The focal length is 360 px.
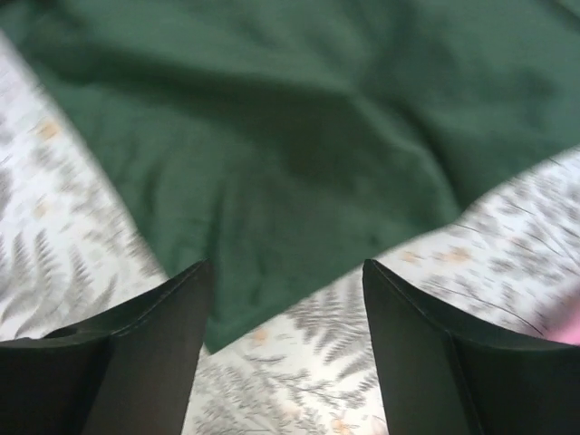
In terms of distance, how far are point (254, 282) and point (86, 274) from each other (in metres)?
0.144

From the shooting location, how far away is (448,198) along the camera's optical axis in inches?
11.12

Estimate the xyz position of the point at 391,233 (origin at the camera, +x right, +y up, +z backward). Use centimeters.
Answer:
(8.1, -1.0, -28.8)

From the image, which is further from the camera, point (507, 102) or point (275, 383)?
point (275, 383)

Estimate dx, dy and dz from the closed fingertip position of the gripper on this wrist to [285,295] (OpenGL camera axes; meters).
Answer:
(-0.002, -0.043, -0.148)

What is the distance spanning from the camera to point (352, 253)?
0.291m

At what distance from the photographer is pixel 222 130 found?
0.282 m

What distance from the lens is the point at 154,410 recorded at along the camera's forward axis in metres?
0.086

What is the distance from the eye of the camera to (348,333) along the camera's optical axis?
0.983ft

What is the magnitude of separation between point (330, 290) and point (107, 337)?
0.783ft

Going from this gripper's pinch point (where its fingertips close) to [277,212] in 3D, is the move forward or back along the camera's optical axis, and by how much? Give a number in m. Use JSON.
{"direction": "forward", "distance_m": 0.139}

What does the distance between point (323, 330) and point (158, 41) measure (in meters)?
0.268

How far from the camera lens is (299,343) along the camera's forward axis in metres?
0.302

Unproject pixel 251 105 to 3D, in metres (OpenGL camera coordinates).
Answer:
(-0.030, 0.091, -0.279)

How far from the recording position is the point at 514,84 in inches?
10.59

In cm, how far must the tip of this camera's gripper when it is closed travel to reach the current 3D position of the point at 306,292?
15.3

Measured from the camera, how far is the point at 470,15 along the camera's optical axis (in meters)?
0.264

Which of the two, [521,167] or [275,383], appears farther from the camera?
[275,383]

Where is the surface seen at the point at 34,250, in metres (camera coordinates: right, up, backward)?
(-0.218, -0.025, -0.300)

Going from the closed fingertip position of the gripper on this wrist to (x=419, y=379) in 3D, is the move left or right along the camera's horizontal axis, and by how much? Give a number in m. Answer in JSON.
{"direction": "right", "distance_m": 0.032}

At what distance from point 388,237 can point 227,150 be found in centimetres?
14.7

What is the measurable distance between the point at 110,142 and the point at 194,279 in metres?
0.218

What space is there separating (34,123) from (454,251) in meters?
0.357

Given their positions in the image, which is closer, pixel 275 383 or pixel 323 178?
pixel 323 178

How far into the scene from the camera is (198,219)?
292 mm
